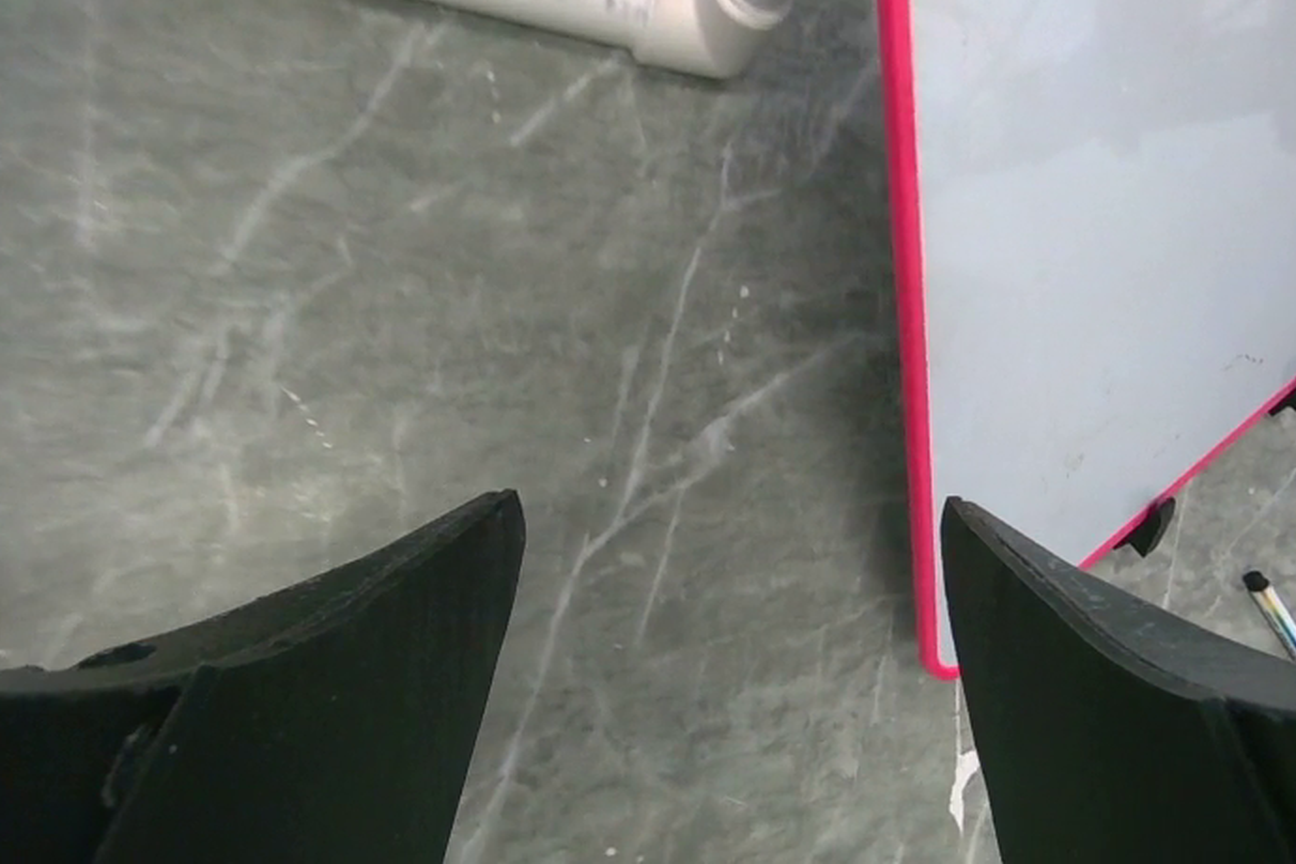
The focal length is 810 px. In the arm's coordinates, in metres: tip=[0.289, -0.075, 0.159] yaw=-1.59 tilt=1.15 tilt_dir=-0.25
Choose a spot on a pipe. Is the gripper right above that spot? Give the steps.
Pipe: at (690, 23)
Spot straight below the gripper: (550, 546)
Offset right in the picture ≈ 0.029 m
Offset up in the picture ≈ 0.189 m
Picture right, in the arm's axes = (cos(yaw), sin(yaw)) = (cos(-1.59), sin(-1.59)) = (-0.019, -1.000)
Picture up, in the arm's axes = (-sin(yaw), cos(yaw)) = (1.000, -0.019)
Move = offset right × picture right + offset up × picture up = 0.029 × (-0.019, -1.000) + 0.189 × (1.000, -0.019) = (0.188, -0.033) m
New position = tip + move = (0.289, -0.075) + (0.188, -0.033) = (0.477, -0.108) m
Length of the move = √(0.188² + (-0.033)²) = 0.191 m
Lined up (within 0.02 m)? 0.191 ≥ 0.02, so no
